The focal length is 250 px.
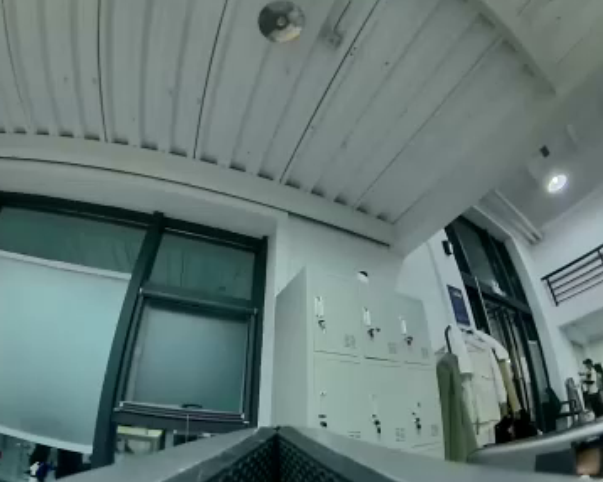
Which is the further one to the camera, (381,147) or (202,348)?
(381,147)

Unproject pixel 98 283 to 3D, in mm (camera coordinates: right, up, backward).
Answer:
(-1398, -224, -1436)

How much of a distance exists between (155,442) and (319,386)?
113.1 centimetres

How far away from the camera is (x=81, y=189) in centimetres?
162.7

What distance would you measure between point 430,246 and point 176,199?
108.76 inches

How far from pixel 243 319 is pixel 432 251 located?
7.675ft

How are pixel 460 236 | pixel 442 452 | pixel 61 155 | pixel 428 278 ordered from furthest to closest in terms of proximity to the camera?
pixel 460 236, pixel 428 278, pixel 61 155, pixel 442 452

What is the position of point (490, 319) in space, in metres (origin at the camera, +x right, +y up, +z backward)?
(3.076, -1.073, -3.510)

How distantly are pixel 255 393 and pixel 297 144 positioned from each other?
71.22 inches

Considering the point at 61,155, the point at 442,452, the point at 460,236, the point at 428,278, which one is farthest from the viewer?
the point at 460,236

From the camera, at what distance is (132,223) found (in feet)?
6.117

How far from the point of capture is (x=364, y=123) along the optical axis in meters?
1.874

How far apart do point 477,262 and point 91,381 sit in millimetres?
5644

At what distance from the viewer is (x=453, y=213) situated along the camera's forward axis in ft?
7.318

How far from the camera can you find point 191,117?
1.701 metres

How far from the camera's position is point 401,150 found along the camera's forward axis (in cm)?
204.0

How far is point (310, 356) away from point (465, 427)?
138.4 centimetres

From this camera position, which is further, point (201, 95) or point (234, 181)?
point (234, 181)

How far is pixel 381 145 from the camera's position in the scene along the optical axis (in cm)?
201.3

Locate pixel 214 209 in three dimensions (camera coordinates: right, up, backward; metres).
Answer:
(-0.670, 0.262, -1.967)

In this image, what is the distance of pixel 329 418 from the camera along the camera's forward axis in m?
0.842

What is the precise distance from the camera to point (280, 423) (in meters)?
0.975

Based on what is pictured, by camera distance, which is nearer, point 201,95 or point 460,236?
point 201,95
